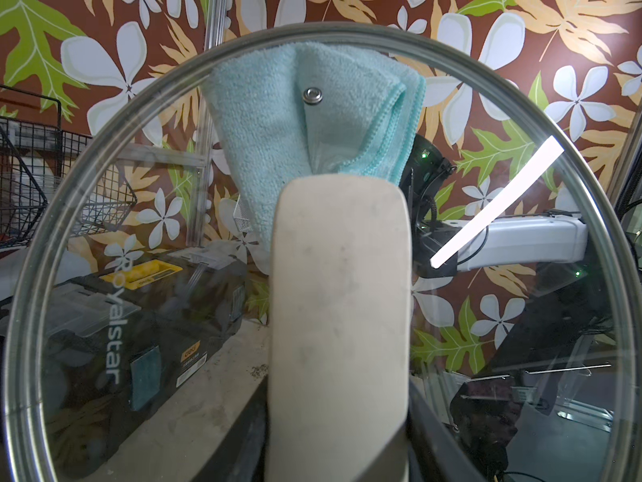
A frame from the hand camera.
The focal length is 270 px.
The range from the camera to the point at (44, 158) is 46.0 cm.
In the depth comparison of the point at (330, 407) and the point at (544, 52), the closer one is the point at (330, 407).
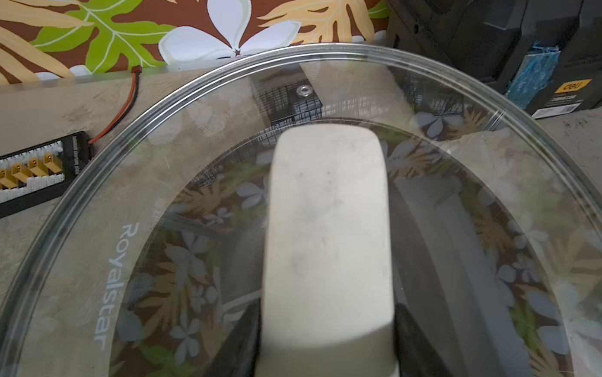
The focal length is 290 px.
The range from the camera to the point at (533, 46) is 25.9 cm.
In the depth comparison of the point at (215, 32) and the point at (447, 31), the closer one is the point at (447, 31).
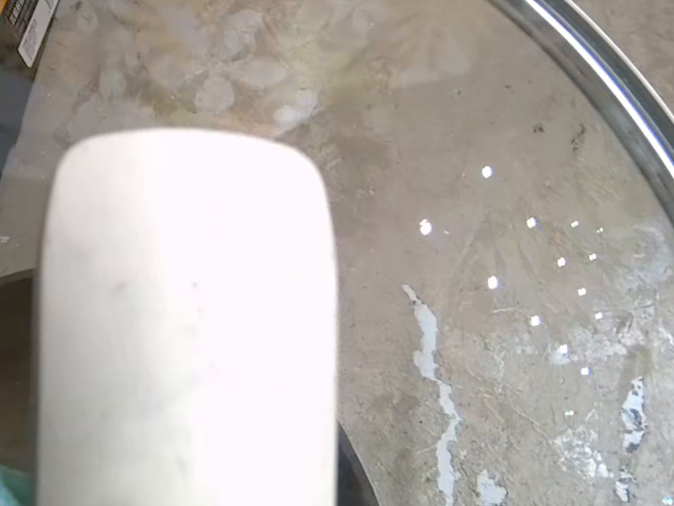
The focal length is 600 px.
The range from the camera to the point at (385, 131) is 40.8 cm.
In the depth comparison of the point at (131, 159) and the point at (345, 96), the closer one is the point at (131, 159).
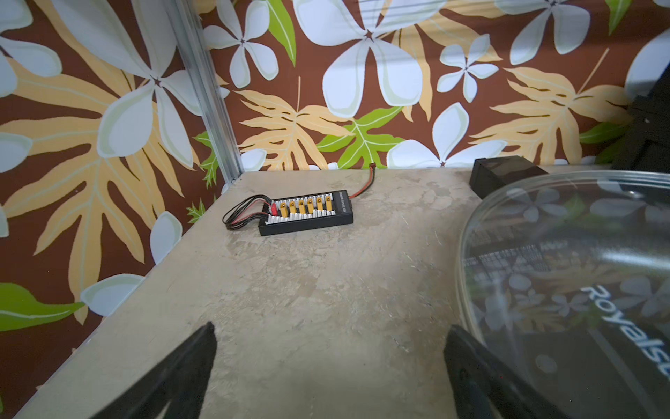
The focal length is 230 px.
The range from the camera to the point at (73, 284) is 27.2 cm.
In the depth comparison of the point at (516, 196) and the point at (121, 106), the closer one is the point at (516, 196).
